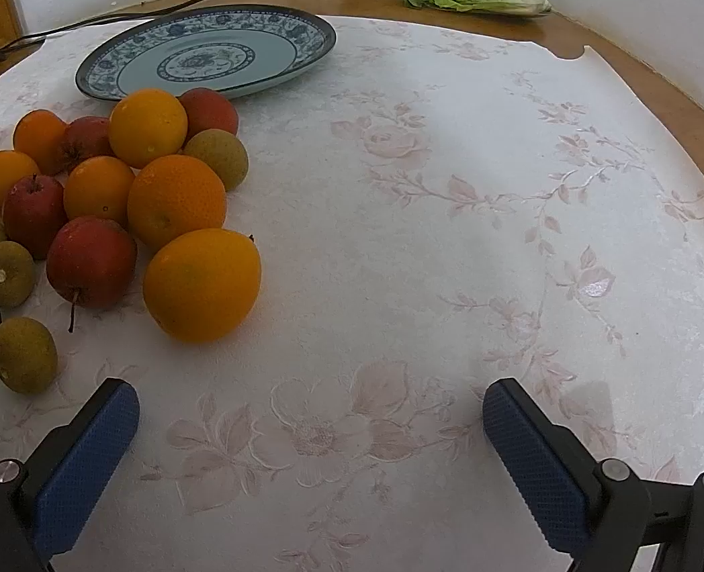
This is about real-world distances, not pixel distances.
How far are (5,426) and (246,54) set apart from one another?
0.258 metres

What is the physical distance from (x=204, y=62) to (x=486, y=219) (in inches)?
8.21

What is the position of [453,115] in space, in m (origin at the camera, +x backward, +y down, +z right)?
(-0.215, -0.095, 0.059)

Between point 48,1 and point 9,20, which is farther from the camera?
point 48,1

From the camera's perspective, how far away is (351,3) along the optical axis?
1.213 feet

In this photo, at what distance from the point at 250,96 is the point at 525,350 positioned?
192 mm

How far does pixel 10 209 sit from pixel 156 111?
0.071 m

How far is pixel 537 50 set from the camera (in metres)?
0.311

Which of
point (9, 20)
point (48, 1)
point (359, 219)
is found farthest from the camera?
point (48, 1)

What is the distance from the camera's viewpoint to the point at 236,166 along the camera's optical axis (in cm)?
14.9

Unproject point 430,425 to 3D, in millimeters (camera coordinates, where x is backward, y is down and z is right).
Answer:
(-113, 40, 23)

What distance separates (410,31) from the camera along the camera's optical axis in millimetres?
301

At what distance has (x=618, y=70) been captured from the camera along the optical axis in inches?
13.83

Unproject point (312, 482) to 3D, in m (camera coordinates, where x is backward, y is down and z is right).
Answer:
(-0.101, 0.052, -0.010)

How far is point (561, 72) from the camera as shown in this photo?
0.277 metres

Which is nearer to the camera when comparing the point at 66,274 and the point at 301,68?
the point at 66,274

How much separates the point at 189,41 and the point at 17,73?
188mm

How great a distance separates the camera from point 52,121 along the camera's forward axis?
0.148 meters

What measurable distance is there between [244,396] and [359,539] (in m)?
0.052

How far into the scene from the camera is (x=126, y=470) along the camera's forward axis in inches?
3.73

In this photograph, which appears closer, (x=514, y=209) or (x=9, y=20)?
(x=514, y=209)

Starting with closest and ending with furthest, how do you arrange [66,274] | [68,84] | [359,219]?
[66,274] < [359,219] < [68,84]

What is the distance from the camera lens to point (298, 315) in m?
0.132
